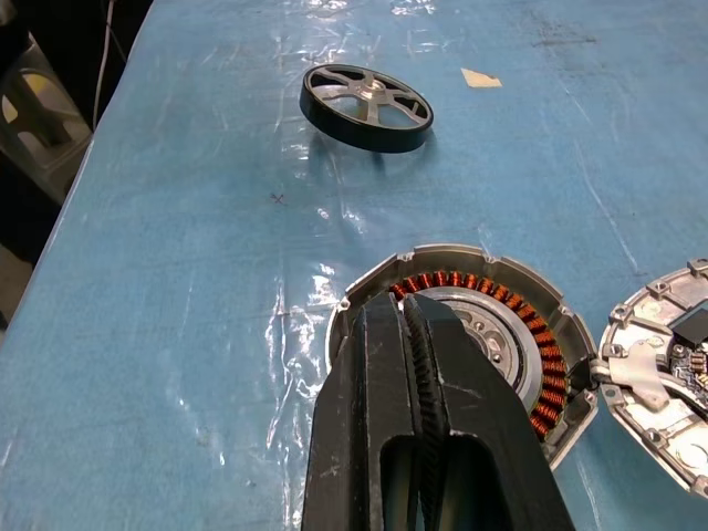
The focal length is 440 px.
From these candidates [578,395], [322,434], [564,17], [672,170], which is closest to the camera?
[322,434]

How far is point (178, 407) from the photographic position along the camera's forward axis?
0.176 metres

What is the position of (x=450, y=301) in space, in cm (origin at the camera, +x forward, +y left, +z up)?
(16.9, -3.9, -1.3)

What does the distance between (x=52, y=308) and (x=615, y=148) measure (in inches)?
13.25

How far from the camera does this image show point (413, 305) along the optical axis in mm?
87

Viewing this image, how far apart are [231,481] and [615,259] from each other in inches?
8.05

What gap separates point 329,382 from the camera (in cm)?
6.9

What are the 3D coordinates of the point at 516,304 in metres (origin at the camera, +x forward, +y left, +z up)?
(0.170, -0.065, -0.014)

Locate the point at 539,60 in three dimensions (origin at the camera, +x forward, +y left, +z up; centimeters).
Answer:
(35.4, -15.6, 17.2)

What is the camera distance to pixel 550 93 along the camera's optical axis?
0.320m

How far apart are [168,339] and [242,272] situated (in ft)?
0.153

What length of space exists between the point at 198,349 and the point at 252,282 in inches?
1.60

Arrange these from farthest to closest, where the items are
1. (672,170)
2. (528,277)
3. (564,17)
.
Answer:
(564,17) → (672,170) → (528,277)

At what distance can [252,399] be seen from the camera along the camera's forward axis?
0.177 m

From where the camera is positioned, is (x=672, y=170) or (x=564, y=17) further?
(x=564, y=17)

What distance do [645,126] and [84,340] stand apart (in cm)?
36.0

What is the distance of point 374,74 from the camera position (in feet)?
0.940

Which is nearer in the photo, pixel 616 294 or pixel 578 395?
pixel 578 395

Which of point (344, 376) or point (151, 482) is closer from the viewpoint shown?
point (344, 376)

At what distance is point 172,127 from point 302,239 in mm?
146

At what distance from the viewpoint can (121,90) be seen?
336 mm

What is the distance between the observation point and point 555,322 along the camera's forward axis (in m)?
0.166

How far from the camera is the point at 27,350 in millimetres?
195
